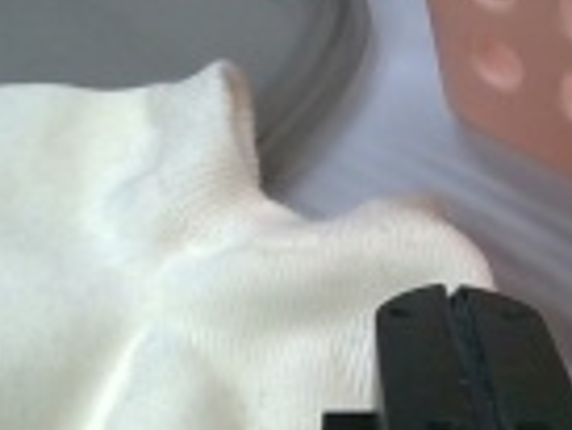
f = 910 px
[INFO] straight-line distance the point at (503, 85) to the point at (77, 298) (cm): 6.7
[INFO] sensor-to-point at (503, 85) distance (cm): 13.3
[INFO] extra depth of the point at (164, 123) over the point at (448, 311) (cm): 4.2
[INFO] the point at (386, 156) depth (cm): 15.3
[INFO] the point at (469, 256) depth estimate (cm): 10.7
[INFO] viewer distance to the point at (77, 298) (cm): 11.3
[INFO] the point at (340, 386) depth estimate (cm): 10.0
